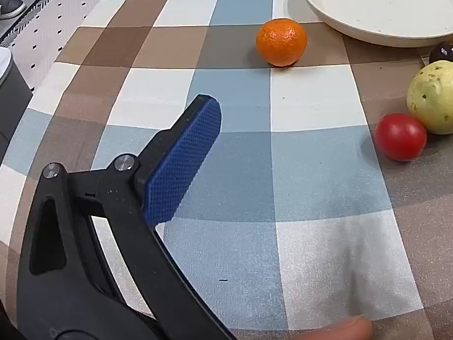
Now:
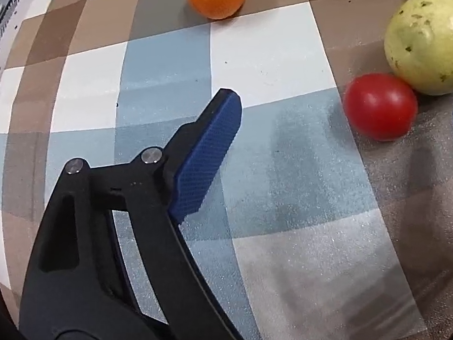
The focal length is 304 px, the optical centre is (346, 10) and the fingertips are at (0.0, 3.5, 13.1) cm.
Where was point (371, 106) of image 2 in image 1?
[394, 134]
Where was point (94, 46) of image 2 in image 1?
[160, 66]
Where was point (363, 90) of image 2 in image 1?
[389, 123]
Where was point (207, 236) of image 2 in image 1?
[257, 219]
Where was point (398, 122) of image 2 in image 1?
[413, 146]
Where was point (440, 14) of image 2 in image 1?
[447, 75]
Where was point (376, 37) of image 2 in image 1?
[400, 94]
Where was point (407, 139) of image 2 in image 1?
[417, 165]
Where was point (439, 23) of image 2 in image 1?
[446, 80]
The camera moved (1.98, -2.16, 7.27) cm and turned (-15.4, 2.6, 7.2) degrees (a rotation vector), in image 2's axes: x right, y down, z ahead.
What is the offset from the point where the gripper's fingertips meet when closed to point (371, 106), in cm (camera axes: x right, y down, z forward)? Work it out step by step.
Same point in image 1: (394, 134)
Lens distortion: too large to triangulate
Estimated depth ~ 14.1 cm
Right of the camera ~ 1.2 cm
Down from the camera ~ 4.6 cm
From the fingertips = (right, down, depth) - fingertips = (1.2, 4.6, 14.1) - (0.0, 3.5, 13.1) = (1.2, 1.1, 1.0) cm
Between the fingers? maybe
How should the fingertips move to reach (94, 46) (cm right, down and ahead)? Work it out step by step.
Same point in image 1: (160, 66)
Lens distortion: too large to triangulate
Estimated depth ~ 19.7 cm
Right of the camera ~ -22.0 cm
Down from the camera ~ 3.2 cm
From the fingertips = (right, down, depth) - fingertips = (-22.0, 3.2, 19.7) - (0.0, 3.5, 13.1) = (-22.0, -0.3, 6.6) cm
Between the fingers? no
